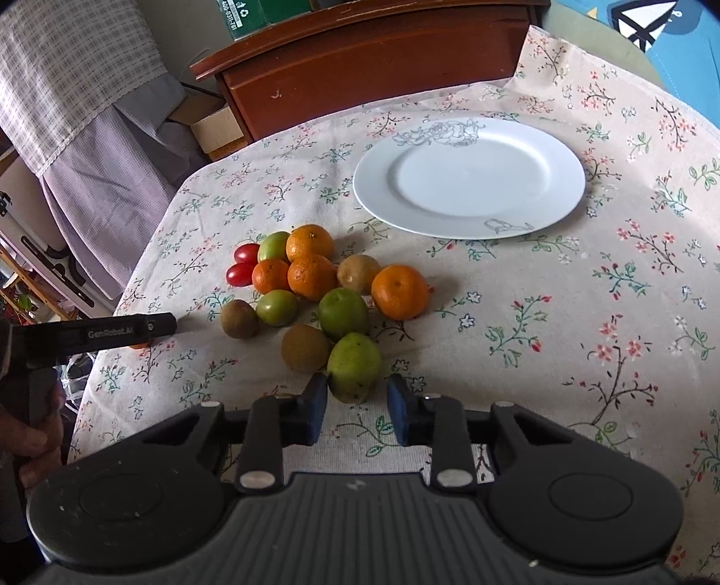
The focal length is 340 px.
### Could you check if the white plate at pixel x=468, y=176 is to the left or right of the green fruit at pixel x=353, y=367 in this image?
Right.

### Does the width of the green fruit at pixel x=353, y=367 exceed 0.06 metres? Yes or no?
No.

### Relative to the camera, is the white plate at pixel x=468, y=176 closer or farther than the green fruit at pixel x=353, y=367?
Farther.

